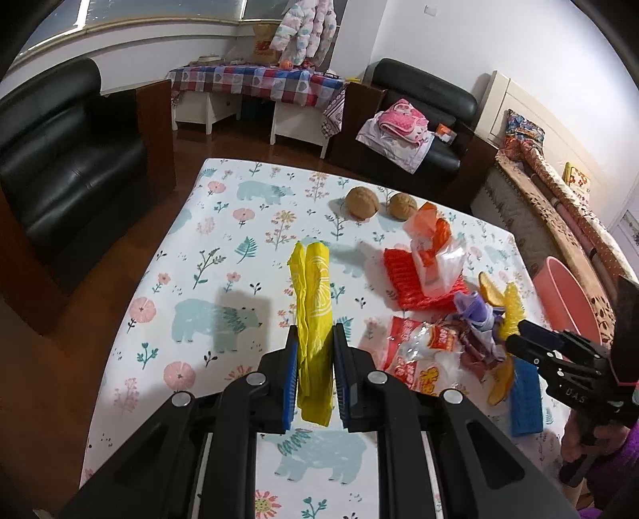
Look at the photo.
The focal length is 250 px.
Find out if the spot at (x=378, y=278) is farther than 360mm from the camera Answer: No
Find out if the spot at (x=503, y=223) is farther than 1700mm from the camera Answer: No
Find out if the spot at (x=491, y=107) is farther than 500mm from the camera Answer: Yes
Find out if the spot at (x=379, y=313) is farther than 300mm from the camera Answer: No
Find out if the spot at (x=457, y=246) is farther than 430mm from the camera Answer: No
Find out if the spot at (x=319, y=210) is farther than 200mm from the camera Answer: Yes
